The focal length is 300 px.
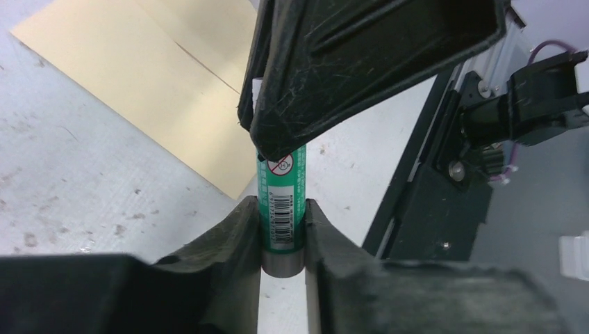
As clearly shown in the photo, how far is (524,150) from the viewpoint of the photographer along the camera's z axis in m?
0.516

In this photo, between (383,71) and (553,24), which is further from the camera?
(553,24)

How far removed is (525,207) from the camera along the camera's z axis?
49.3cm

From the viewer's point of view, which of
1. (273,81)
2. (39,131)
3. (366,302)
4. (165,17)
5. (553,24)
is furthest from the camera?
(553,24)

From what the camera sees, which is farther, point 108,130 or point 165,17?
point 165,17

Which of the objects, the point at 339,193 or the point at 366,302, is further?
the point at 339,193

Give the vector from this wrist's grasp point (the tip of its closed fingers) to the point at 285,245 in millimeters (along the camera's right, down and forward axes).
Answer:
(2, 14, -25)

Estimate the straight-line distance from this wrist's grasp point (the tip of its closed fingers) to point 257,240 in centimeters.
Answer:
3.0

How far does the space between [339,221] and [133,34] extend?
27.2cm

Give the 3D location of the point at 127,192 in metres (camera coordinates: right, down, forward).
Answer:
(-0.137, 0.018, 0.247)

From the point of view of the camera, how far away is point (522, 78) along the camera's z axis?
347 mm

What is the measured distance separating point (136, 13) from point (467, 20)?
28.5cm

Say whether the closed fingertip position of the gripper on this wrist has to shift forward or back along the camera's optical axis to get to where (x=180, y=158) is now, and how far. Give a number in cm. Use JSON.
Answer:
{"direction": "forward", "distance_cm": 11.8}

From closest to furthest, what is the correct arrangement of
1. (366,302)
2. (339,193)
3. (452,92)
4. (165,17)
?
(366,302), (165,17), (339,193), (452,92)

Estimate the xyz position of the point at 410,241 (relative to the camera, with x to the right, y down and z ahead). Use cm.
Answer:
(14.6, 8.7, 37.1)

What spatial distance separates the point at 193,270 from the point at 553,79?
41.8 centimetres

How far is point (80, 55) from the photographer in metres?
0.246

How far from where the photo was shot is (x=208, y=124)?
0.932 ft

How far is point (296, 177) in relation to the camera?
0.369 feet

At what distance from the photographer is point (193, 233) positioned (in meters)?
0.264

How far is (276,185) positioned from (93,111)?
0.214 metres

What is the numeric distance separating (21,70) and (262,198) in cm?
24.2

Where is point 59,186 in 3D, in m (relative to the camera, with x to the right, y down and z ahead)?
(-0.179, 0.012, 0.227)

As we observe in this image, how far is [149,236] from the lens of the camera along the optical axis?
0.249 m

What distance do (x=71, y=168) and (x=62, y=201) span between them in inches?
1.03

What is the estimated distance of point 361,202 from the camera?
0.349 metres

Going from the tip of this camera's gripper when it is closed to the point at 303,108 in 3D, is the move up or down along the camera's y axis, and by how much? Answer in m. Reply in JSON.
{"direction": "up", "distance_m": 0.036}
